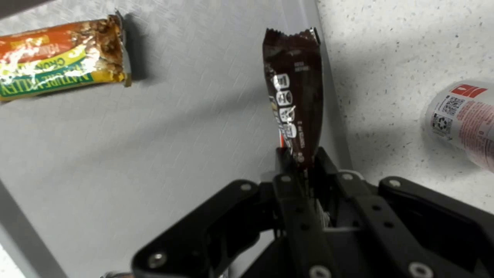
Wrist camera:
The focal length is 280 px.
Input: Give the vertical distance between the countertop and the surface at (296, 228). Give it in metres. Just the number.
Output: 0.153
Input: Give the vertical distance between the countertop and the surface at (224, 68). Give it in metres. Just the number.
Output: 0.000
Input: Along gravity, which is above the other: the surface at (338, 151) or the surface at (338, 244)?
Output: surface at (338, 244)
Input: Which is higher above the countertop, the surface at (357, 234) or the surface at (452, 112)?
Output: surface at (357, 234)
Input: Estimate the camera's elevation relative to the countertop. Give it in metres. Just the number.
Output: 0.225
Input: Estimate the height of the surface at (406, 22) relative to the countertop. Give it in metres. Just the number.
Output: 0.000
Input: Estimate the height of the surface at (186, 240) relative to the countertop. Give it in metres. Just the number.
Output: 0.150
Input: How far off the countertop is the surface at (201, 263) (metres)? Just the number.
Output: 0.157
